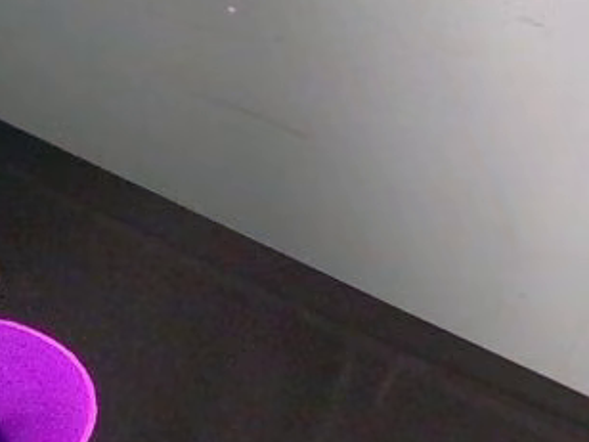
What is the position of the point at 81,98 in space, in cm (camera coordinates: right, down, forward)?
(-22.7, -13.1, 82.1)

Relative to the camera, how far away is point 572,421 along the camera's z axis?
1.233 feet

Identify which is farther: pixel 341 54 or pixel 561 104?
pixel 341 54

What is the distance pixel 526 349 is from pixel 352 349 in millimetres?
411

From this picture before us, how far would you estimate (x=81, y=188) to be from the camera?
17.24 inches

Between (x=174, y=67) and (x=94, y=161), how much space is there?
15.7 centimetres

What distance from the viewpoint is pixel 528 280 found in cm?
70.8

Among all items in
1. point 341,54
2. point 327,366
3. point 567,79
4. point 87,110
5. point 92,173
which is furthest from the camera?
point 87,110

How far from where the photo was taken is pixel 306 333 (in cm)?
38.5

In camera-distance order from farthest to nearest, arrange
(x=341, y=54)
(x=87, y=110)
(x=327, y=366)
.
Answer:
1. (x=87, y=110)
2. (x=341, y=54)
3. (x=327, y=366)

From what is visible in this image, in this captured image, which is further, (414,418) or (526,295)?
(526,295)

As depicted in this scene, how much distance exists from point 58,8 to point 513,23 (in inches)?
18.13

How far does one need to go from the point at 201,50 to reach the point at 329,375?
464 mm

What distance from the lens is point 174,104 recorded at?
0.779 m

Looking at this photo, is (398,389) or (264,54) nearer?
(398,389)

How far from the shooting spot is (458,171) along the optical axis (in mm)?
692

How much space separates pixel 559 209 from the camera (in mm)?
671

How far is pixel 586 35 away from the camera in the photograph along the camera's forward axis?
60.7 centimetres

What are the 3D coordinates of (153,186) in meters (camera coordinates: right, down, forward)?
(-0.151, -0.037, 0.828)

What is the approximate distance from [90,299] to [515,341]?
0.496 metres

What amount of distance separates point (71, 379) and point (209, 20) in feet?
1.894

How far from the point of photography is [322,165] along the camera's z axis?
74.3cm

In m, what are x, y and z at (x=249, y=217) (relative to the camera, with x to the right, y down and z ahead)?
(-0.046, -0.004, 0.797)
